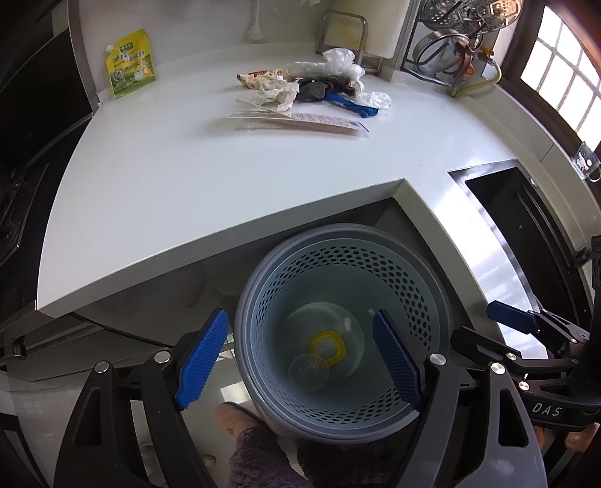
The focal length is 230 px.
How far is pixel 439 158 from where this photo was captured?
28.8cm

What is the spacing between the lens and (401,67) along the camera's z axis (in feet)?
1.348

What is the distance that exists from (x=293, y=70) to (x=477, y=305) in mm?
427

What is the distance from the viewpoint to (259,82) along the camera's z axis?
0.325 metres

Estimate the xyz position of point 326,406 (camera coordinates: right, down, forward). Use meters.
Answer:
(0.039, 0.229, 0.283)

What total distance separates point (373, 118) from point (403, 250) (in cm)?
22.0

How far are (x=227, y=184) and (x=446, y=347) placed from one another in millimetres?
316

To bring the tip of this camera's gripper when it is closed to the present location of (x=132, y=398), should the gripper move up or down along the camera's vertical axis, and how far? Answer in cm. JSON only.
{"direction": "down", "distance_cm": 2.2}

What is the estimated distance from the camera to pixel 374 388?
31.9cm

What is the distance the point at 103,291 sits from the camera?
17.2 centimetres

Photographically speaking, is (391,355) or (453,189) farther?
(453,189)

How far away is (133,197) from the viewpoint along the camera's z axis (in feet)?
0.664

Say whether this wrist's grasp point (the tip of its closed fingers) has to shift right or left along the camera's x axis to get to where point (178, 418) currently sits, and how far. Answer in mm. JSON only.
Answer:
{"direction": "left", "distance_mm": 35}

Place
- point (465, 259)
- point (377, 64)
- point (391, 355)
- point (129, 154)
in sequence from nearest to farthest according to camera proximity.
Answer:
point (391, 355) < point (465, 259) < point (129, 154) < point (377, 64)

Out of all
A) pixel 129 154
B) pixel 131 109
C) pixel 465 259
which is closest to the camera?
pixel 465 259

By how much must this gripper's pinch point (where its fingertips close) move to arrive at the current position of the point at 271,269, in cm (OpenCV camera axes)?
(-3.3, -1.5, 13.1)

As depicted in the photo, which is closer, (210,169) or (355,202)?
(210,169)

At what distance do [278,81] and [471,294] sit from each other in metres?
0.379

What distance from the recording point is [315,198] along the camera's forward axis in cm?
21.8

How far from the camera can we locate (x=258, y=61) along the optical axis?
43.8 centimetres

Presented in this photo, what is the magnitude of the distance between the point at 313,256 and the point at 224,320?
21.4 cm

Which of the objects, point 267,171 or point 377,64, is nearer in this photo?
point 267,171

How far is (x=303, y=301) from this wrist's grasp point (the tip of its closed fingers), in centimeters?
34.1

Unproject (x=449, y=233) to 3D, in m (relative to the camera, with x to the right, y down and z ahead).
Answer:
(0.166, -0.020, 0.217)

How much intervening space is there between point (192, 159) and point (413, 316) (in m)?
0.370

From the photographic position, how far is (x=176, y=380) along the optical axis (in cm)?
6.7

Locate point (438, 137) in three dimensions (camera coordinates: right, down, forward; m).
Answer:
(0.251, -0.208, 0.326)
